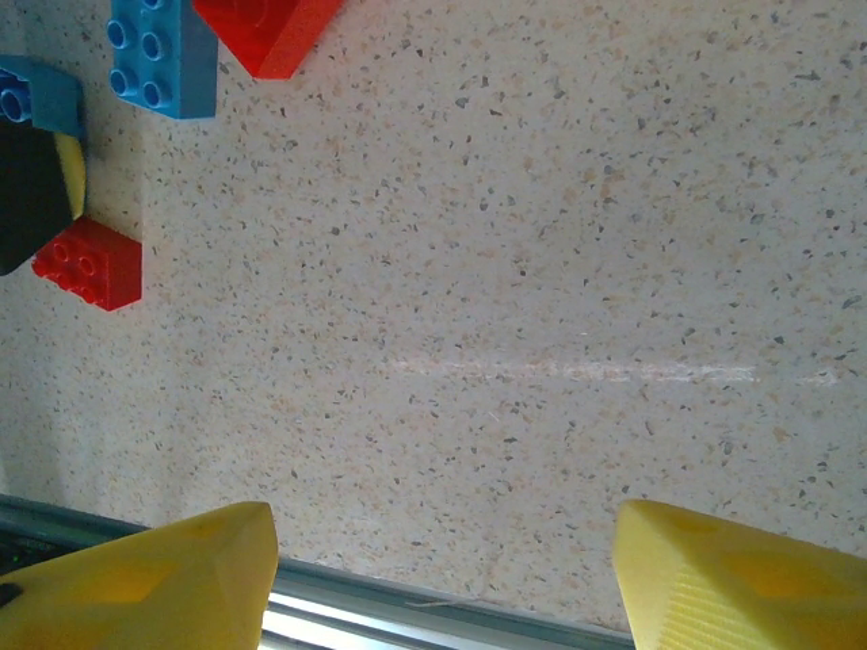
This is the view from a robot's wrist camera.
**Give the lateral move that would center the gripper on the larger red lego at column 268, row 34.
1: 5.5 cm left
2: 5.5 cm right**
1

**quick check: the blue brick at column 164, row 73 left or right of the tool tip
1: right
2: left**
2

**How far above or below the gripper's pointing line does the larger red lego at column 268, row 34 sit in the in-hand camera?
1: 8.3 cm up
2: 8.3 cm down**
1

**how far do the fingers have to go forward to get to the larger red lego at column 268, row 34
1: 35.9 cm
2: 20.9 cm
3: 12.2 cm**
3

**To have my jaws aim straight at the blue brick at column 164, row 73, which way in my camera view: up or down?
1: down
2: up**
2

